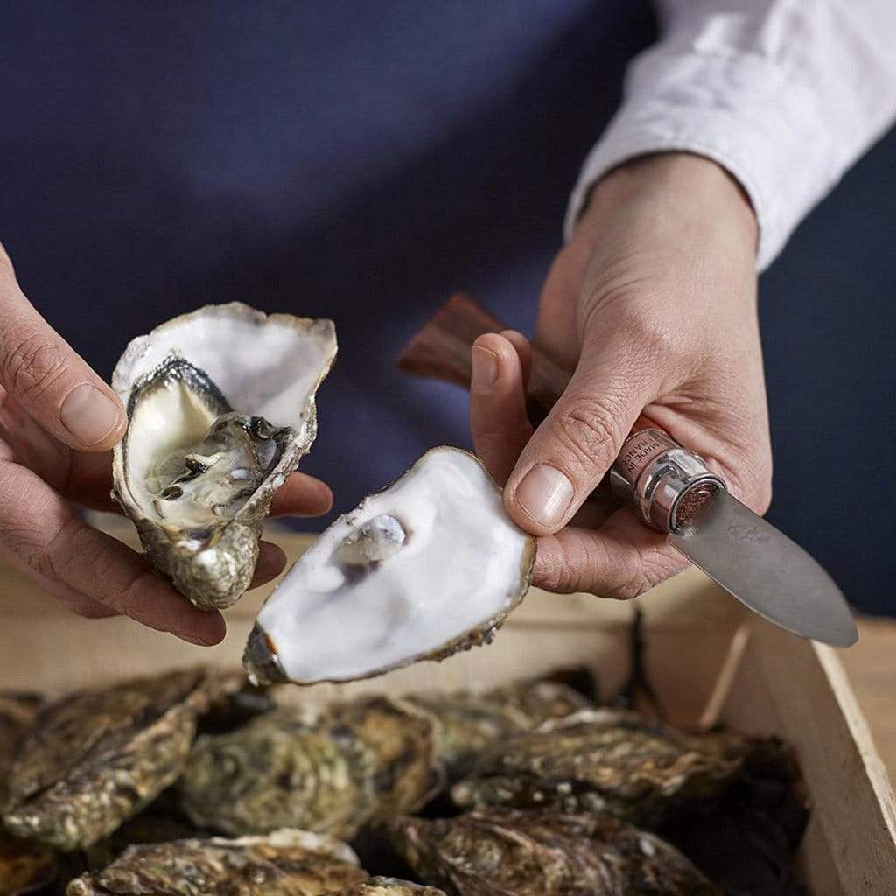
The oyster shell seen at column 214, row 437 from the knife handle seen at column 640, row 453, distance in millimeters? Return JSON. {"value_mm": 135}
Tell me the distance between the camera and the spot at column 93, row 236. Use millimeters. Return JSON. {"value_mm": 719}
Which has the lower depth value, the spot at column 122, row 126 or the oyster shell seen at column 214, row 437? Return JSON. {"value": "oyster shell seen at column 214, row 437"}
